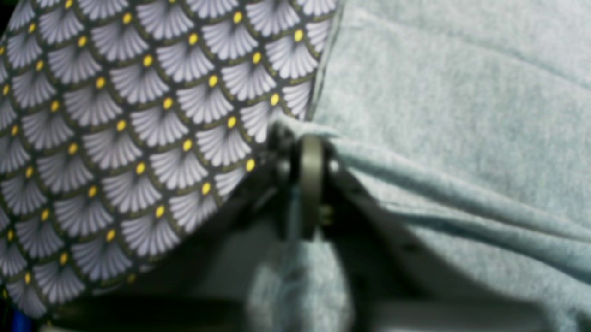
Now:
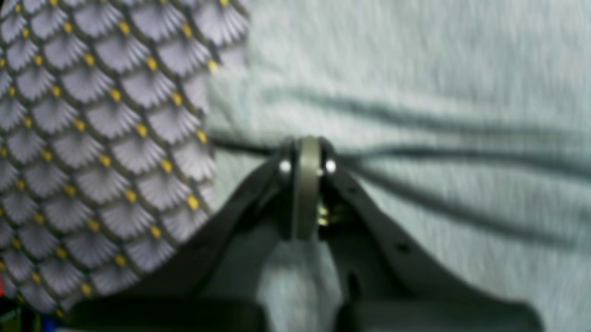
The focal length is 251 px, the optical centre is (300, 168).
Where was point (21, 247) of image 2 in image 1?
[14, 239]
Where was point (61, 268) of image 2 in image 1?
[58, 272]
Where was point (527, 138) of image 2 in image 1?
[544, 228]
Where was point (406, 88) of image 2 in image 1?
[451, 161]
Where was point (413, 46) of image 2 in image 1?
[463, 126]
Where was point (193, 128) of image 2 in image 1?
[242, 155]
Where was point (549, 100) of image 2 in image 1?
[566, 198]
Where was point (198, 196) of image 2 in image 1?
hidden
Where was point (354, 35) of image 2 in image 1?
[413, 103]
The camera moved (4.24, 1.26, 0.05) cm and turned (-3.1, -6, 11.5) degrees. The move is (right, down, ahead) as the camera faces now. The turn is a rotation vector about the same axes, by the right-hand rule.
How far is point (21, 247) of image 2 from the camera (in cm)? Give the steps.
Same point in image 1: (14, 239)
Lens distortion: too large to triangulate
Estimated depth: about 15.7 cm
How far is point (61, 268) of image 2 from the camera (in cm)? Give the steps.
Same point in image 1: (58, 272)
Lens distortion: small
Corrected for the turn = (58, 272) rotated by (3.1, 6, -11.5) degrees = (130, 287)
Disparity in x = 130 - 61 = 69 px
Pixels from centre = 130 - 300 = -170 px
Depth = (focal length * move right - pixels from centre * move ahead) / disparity = (251 * 4.24 - (-170) * 0.05) / 69 = (1064.24 - (-8.5)) / 69 = 1072.74 / 69 = 15.5 cm
